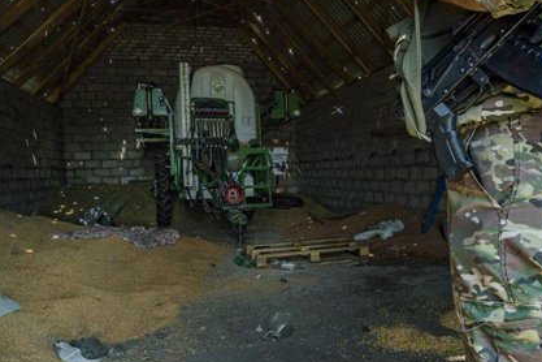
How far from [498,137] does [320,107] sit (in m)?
9.07

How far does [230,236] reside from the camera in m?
6.78

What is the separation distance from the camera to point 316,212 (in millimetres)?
8738

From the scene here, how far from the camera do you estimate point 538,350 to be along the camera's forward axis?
1.03 metres

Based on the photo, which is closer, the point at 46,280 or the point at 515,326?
the point at 515,326

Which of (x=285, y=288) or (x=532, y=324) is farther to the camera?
(x=285, y=288)

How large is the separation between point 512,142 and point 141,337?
2332mm

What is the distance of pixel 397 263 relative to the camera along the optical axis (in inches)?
182

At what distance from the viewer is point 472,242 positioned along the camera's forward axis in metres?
1.10

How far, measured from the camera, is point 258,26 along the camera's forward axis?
10.7 metres

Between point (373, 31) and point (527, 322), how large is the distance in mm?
6192

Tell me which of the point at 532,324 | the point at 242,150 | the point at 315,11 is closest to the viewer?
the point at 532,324

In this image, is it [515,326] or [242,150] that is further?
[242,150]

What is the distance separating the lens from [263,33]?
1074cm

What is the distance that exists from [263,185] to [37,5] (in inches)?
170

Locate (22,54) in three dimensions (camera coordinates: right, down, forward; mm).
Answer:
(-4079, -2085, 7341)

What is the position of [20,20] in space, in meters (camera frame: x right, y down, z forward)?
(-3.74, -2.40, 6.64)

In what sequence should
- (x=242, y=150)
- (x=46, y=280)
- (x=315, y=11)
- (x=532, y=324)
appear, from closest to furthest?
(x=532, y=324) < (x=46, y=280) < (x=242, y=150) < (x=315, y=11)

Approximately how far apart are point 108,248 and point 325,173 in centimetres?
621

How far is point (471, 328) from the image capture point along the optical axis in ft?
3.70

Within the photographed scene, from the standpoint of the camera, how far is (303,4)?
8266 millimetres

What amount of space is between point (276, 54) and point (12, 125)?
583 centimetres

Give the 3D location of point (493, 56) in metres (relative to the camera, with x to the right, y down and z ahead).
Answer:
(0.55, -0.31, 1.13)
